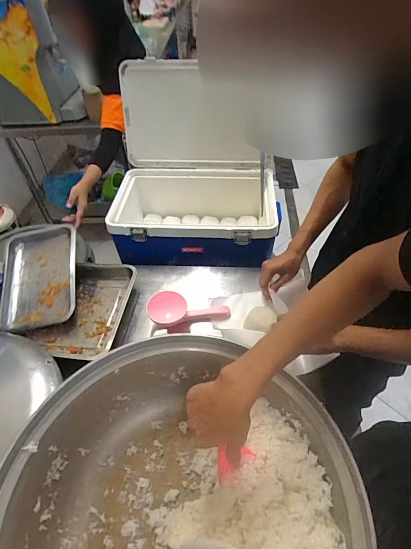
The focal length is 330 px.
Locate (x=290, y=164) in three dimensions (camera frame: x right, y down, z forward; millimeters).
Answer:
(602, -779, 2322)

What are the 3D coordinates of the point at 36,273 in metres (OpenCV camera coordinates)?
(-0.475, -0.002, 0.924)

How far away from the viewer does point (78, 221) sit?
98.4cm

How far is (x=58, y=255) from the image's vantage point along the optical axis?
0.934 meters

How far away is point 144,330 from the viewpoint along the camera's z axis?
85.9 centimetres

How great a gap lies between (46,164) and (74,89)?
66.4 centimetres

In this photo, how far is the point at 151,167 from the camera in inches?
44.74

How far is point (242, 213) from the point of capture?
4.367 ft

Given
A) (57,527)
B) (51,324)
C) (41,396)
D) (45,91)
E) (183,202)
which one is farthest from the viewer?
(45,91)

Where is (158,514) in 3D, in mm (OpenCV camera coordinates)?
(-78, 396, 542)

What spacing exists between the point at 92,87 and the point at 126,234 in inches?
35.78

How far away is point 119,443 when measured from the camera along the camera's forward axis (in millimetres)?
628

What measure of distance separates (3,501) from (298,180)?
2.495m

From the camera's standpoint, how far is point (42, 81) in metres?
1.484

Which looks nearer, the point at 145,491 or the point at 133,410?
the point at 145,491

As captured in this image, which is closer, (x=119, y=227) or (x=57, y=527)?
(x=57, y=527)

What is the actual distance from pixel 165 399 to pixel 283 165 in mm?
2051

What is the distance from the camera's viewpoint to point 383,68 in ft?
1.272

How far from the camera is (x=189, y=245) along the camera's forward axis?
982 millimetres

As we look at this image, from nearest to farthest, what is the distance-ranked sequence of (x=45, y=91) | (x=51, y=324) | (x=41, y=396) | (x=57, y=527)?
(x=57, y=527) < (x=41, y=396) < (x=51, y=324) < (x=45, y=91)

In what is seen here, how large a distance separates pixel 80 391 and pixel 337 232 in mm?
629

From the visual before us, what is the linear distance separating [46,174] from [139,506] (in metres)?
2.041
